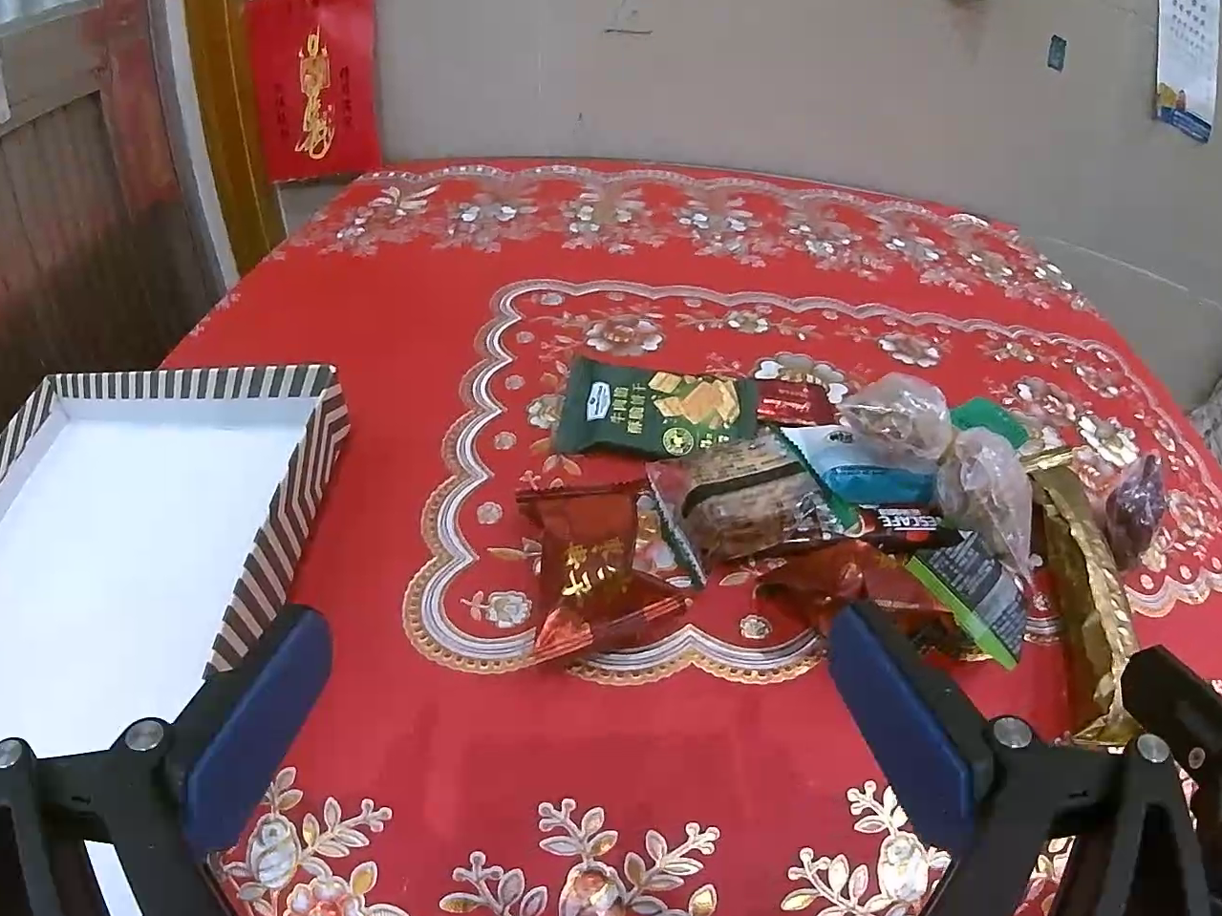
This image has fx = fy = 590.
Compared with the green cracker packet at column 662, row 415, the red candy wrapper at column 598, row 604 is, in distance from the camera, closer.
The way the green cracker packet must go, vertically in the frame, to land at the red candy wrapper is down.
